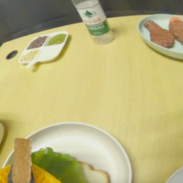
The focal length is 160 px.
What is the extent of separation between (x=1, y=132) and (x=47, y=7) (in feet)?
2.089

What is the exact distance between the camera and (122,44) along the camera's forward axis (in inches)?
16.37

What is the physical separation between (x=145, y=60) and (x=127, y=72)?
0.062 m

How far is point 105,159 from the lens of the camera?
0.222 m

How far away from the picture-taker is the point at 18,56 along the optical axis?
53.6 cm

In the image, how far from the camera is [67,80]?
373 mm

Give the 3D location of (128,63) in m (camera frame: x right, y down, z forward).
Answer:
(0.089, -0.070, 0.361)

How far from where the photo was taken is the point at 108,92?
1.052 feet

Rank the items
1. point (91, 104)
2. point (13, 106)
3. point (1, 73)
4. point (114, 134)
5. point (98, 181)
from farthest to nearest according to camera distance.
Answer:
point (1, 73) → point (13, 106) → point (91, 104) → point (114, 134) → point (98, 181)

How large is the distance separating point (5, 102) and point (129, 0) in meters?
0.620

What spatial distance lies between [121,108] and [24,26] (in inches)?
27.25

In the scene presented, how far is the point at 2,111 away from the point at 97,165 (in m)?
0.276

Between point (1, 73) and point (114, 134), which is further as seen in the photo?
point (1, 73)

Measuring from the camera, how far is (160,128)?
24.5 cm

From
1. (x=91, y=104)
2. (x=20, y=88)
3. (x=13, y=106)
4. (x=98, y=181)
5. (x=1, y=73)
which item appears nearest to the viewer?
(x=98, y=181)

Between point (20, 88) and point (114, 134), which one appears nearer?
point (114, 134)

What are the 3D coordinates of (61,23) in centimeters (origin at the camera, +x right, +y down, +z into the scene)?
(-11.3, -36.7, 70.3)

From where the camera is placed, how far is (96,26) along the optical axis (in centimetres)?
38.5

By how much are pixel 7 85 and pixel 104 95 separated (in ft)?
0.948

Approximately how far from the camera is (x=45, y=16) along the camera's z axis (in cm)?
66.8

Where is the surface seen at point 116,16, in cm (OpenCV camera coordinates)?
(13.8, -35.0, 61.4)

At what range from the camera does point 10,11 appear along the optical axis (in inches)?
25.02
